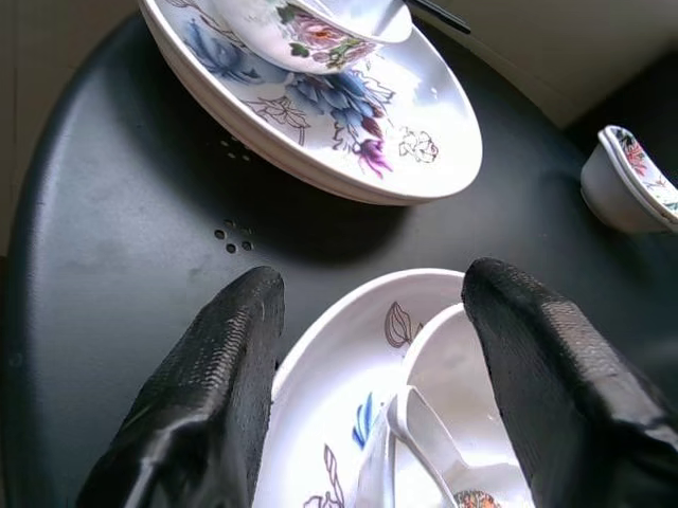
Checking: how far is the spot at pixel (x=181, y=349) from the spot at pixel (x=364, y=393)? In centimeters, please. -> around 10.8 centimeters
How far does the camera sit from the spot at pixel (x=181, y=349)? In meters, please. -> around 0.066 meters
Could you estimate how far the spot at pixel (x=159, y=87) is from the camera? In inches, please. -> around 7.4 inches
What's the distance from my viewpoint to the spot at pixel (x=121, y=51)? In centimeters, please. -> around 18.8 centimeters
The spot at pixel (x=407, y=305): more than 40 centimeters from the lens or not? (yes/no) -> no
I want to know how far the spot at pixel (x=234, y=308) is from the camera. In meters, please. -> around 0.076 meters
